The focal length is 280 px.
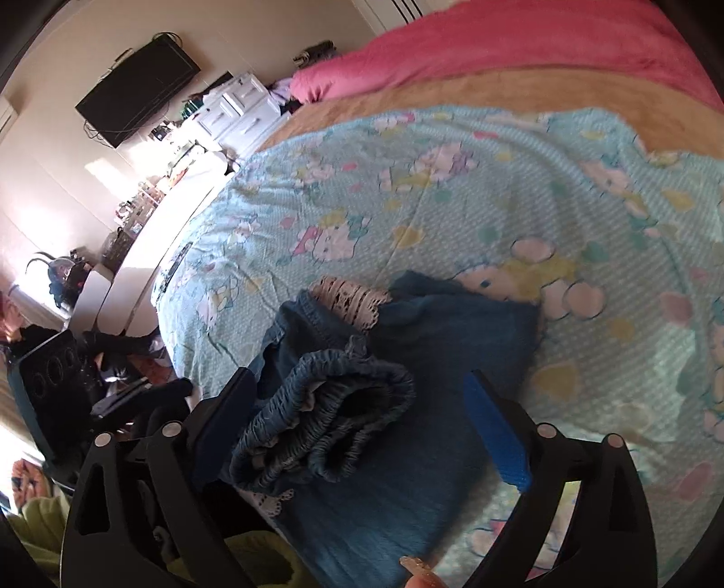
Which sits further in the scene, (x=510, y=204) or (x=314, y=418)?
(x=510, y=204)

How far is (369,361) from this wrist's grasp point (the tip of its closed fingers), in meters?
0.021

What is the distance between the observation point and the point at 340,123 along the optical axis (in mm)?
533

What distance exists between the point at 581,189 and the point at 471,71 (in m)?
0.431

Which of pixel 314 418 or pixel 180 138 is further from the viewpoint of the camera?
pixel 180 138

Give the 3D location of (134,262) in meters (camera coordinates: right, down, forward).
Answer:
(-1.199, -0.189, 1.109)

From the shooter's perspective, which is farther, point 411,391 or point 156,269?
point 156,269

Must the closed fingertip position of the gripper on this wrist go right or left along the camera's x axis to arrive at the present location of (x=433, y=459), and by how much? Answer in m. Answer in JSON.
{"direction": "right", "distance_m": 0.043}

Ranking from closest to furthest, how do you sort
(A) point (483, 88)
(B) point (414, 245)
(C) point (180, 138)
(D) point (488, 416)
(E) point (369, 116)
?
(D) point (488, 416) < (B) point (414, 245) < (A) point (483, 88) < (E) point (369, 116) < (C) point (180, 138)

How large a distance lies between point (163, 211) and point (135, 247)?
0.852ft

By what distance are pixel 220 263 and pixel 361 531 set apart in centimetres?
48.1

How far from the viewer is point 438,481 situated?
0.434ft

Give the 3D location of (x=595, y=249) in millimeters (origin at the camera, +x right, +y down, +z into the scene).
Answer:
(182, -37, 154)

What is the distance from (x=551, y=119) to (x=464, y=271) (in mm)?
257

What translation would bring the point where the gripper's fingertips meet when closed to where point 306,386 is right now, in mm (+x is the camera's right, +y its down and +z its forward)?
(-29, 10, 10)

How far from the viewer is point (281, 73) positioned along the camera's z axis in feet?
5.382

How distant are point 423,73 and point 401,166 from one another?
14.75 inches

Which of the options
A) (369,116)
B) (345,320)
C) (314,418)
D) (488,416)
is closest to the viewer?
(488,416)

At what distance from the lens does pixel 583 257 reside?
0.518 feet

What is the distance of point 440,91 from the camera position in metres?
0.413

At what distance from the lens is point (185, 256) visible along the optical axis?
63.0 cm

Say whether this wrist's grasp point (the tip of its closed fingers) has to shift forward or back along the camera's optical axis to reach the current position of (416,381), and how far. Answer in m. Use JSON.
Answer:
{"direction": "forward", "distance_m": 0.039}

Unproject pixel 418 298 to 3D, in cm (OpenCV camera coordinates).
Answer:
(4.2, 0.1, 19.4)

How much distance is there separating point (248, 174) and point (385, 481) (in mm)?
788

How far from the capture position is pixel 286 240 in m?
0.388

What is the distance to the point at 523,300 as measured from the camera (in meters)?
0.171

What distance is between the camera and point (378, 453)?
160mm
